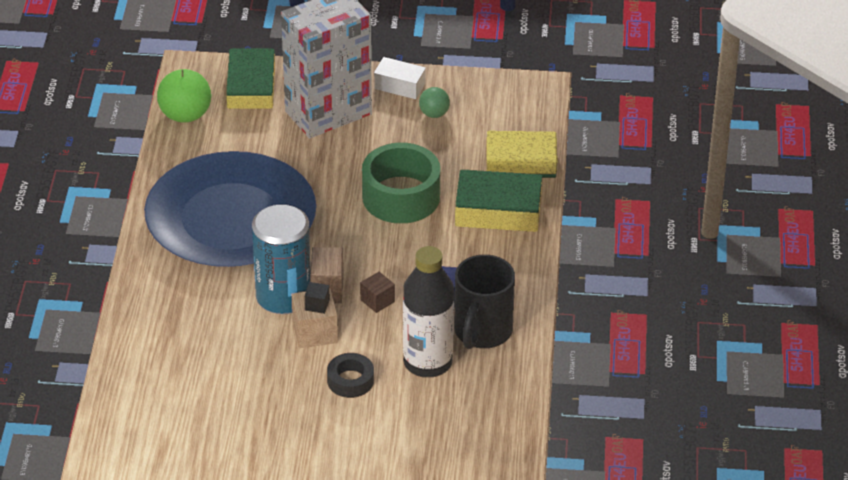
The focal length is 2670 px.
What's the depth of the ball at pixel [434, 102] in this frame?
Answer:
Around 3.38 m.
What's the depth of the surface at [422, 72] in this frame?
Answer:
Around 3.43 m.
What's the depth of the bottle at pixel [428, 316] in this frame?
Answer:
Around 3.00 m.
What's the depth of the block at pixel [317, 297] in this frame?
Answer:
Around 3.07 m.
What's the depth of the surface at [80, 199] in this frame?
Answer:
Around 4.42 m.
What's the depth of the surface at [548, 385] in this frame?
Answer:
Around 3.06 m.
